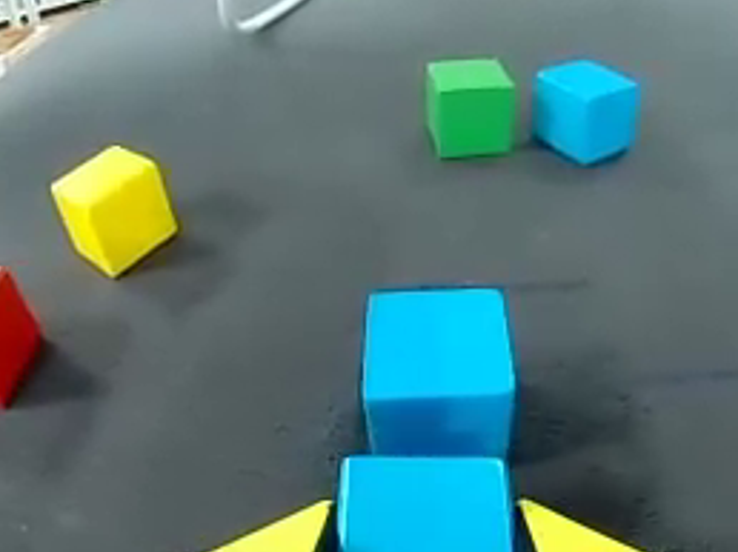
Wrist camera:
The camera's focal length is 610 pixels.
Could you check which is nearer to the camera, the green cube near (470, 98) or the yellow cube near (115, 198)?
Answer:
The yellow cube is nearer.
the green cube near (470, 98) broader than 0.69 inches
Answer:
Yes.
